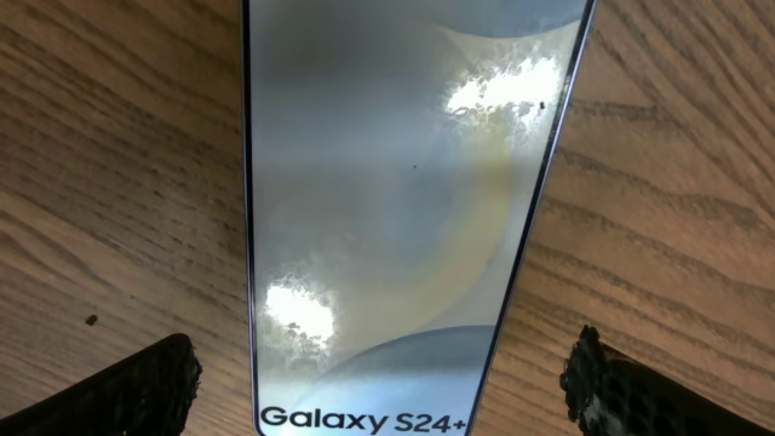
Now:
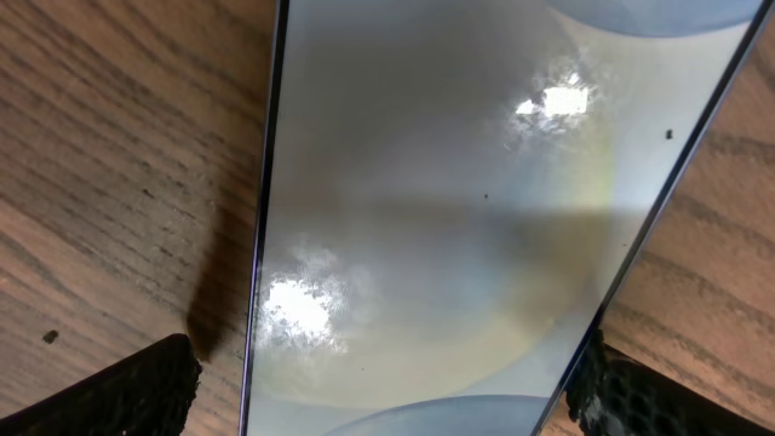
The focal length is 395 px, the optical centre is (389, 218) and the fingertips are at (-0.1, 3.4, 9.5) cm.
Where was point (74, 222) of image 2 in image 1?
[103, 223]
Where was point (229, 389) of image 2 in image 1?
[239, 350]
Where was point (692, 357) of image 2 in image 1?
[609, 284]
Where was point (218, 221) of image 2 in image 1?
[215, 210]
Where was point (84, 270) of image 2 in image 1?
[113, 262]
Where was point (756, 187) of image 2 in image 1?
[627, 140]
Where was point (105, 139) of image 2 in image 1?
[123, 156]
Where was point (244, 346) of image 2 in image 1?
[246, 311]
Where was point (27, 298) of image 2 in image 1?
[70, 290]
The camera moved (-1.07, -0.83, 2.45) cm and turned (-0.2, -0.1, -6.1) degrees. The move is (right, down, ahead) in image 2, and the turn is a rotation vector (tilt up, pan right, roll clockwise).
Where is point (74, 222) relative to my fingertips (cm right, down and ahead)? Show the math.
Same point in image 1: (103, 223)
Lens distortion: small
Corrected for the turn = (103, 223) rotated by (0.2, 0.1, 6.1) degrees = (105, 191)
Disparity in x = 105 - 74 = 31 px
Pixels from centre = 105 - 389 = -284 px
Depth = (focal length * move right - pixels from centre * move ahead) / disparity = (395 * (-1.07) - (-284) * 2.45) / 31 = (-422.65 - (-695.8)) / 31 = 273.15 / 31 = 8.8 cm
Right of the camera = (x - centre x) * depth / focal length = (74 - 389) * 8.8 / 395 = -7.0 cm
Down from the camera = (y - centre y) * depth / focal length = (222 - 218) * 8.8 / 395 = 0.1 cm
From the fingertips = (right, down, depth) - fingertips = (-7.0, 0.1, 8.8) - (-0.1, 3.4, 9.5) = (-6.9, -3.3, -0.7) cm
Between the fingers? no
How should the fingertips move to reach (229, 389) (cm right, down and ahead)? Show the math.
Same point in image 1: (239, 350)
Lens distortion: small
Corrected for the turn = (239, 350) rotated by (0.2, 0.1, 6.1) degrees = (227, 332)
Disparity in y = 332 - 389 = -57 px
Pixels from centre = 332 - 218 = 114 px
Depth = (focal length * move down - pixels from centre * move ahead) / disparity = (395 * (-0.83) - 114 * 2.45) / (-57) = (-327.85 - 279.3) / (-57) = -607.15 / (-57) = 10.7 cm
Right of the camera = (x - centre x) * depth / focal length = (229 - 389) * 10.7 / 395 = -4.3 cm
Down from the camera = (y - centre y) * depth / focal length = (389 - 218) * 10.7 / 395 = 4.6 cm
From the fingertips = (right, down, depth) - fingertips = (-4.3, 4.6, 10.7) - (-0.1, 3.4, 9.5) = (-4.2, 1.2, 1.2) cm
Between the fingers? maybe
